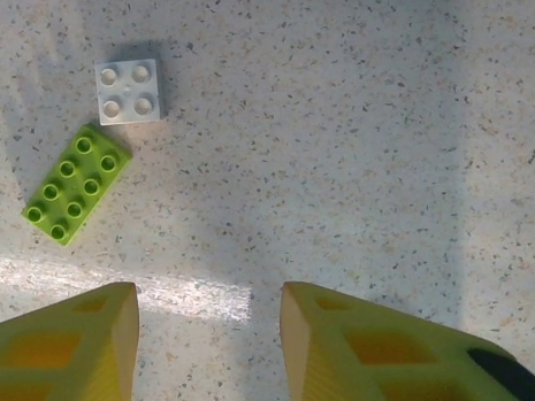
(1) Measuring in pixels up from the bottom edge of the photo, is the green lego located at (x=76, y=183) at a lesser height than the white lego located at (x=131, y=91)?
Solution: yes
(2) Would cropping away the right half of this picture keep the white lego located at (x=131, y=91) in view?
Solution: yes
